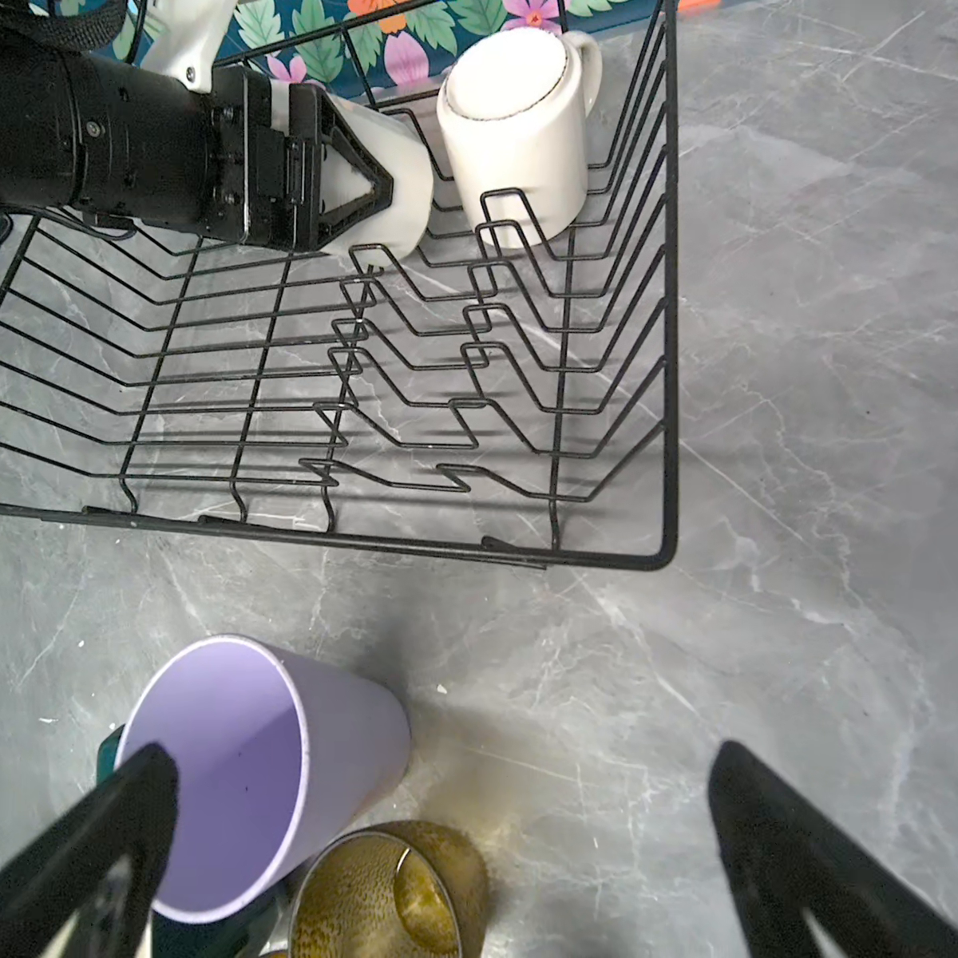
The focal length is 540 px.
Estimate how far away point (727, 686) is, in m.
0.26
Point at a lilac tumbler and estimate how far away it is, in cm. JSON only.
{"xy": [248, 771], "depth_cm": 26.5}
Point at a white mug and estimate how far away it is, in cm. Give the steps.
Location: (514, 125)
Edges: (440, 126), (587, 144)
Span in the image = sqrt((587 - 440)^2 + (144 - 126)^2) = 148 px
Real span ≈ 8.5 cm
Depth = focal length * real span / span in the image = 540 * 8.5 / 148 = 31.0 cm
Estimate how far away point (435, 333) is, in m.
0.38
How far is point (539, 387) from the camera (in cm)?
34.6
